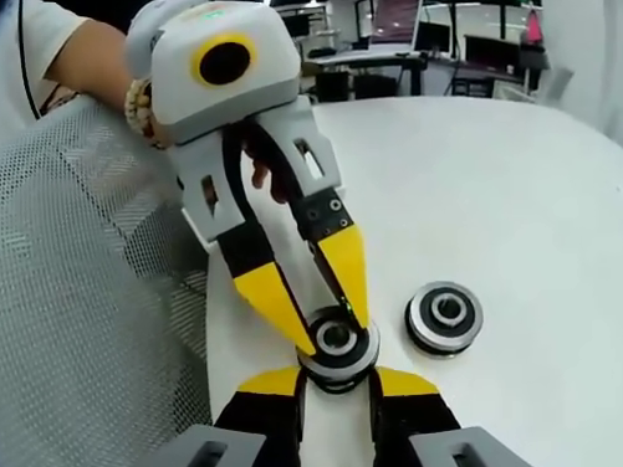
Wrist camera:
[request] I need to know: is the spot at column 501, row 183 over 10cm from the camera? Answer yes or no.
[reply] yes
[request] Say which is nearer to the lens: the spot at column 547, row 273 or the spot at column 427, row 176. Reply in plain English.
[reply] Going with the spot at column 547, row 273.
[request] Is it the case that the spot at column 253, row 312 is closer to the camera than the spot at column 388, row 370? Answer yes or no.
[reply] no
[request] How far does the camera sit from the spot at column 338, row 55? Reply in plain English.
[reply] Somewhere near 64.2cm.
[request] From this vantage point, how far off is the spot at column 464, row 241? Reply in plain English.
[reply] Maybe 17.8cm.
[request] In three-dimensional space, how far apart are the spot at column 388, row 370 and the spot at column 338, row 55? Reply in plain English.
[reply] They're about 80.0cm apart.
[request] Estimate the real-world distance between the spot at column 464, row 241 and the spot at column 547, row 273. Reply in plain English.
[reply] Close to 7.7cm.
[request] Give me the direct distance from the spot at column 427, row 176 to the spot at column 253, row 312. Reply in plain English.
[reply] 21.6cm or so.
